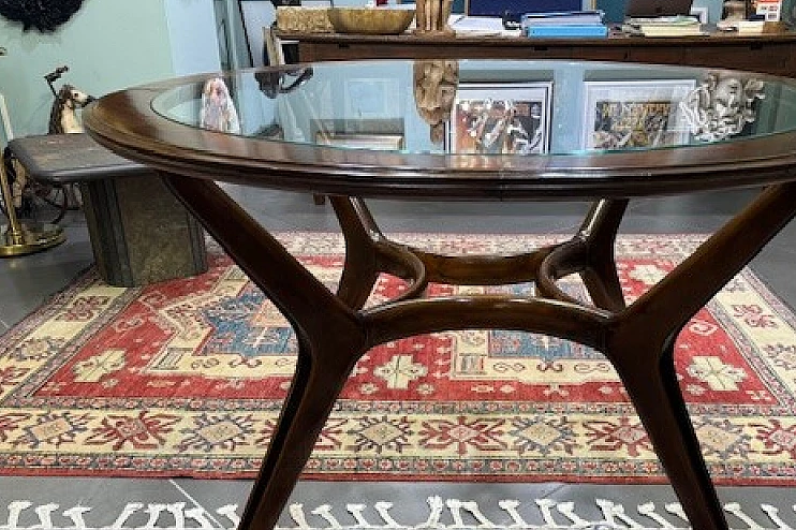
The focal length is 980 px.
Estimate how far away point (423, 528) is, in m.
2.112
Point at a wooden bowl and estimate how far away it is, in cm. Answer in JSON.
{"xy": [370, 19], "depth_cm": 378.7}
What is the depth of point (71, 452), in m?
2.345
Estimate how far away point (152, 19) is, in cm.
398.0
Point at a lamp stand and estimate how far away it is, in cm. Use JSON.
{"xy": [14, 226], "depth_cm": 357.3}
